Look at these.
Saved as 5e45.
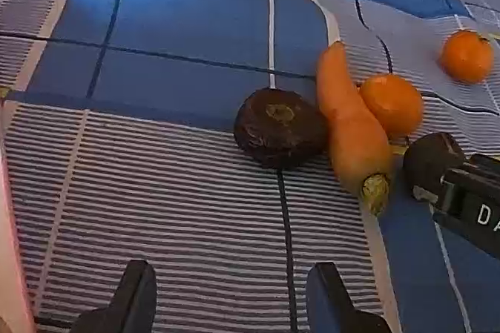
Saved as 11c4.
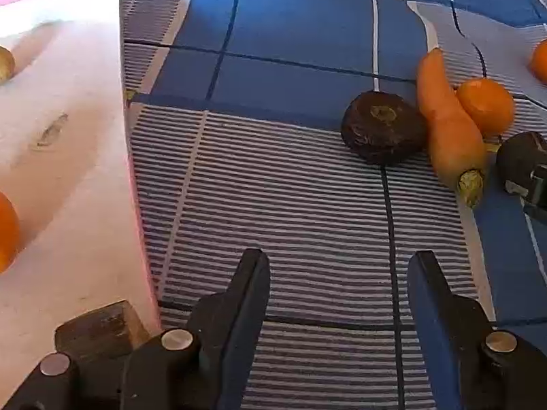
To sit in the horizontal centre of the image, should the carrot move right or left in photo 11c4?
Left.

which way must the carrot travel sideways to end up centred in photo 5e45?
Left.

